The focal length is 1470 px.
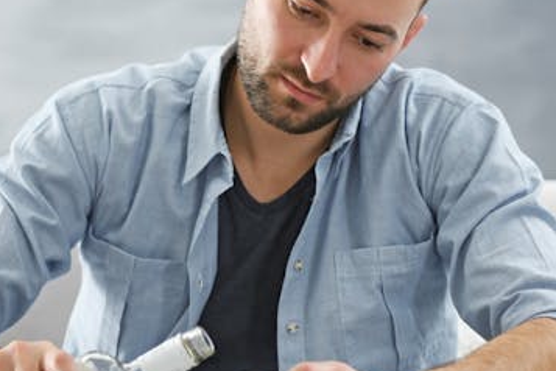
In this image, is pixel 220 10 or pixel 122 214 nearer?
pixel 122 214

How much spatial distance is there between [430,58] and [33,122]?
1926 mm

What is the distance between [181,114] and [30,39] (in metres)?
1.97

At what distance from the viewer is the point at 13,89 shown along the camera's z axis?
367cm

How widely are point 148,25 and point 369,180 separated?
6.60 feet

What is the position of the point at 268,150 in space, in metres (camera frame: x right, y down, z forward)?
(-0.01, -0.04, 1.78)

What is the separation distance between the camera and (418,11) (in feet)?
5.67

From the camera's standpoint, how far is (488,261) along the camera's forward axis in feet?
5.26

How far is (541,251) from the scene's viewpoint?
160cm

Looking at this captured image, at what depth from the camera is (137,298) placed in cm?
170

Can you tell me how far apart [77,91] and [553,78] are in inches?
77.7

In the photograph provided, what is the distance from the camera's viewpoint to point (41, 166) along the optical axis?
169 cm

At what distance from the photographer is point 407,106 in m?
1.78

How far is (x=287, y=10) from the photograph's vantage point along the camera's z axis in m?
1.65

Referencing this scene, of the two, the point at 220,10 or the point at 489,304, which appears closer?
the point at 489,304

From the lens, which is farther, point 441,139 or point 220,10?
point 220,10

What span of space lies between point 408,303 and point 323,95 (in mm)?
261

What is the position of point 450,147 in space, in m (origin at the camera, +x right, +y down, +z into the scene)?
(0.20, -0.04, 1.71)

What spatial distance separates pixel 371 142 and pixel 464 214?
0.52 feet

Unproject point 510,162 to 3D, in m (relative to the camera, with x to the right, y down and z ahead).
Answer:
(0.27, -0.03, 1.70)

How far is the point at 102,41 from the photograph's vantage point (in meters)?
3.66
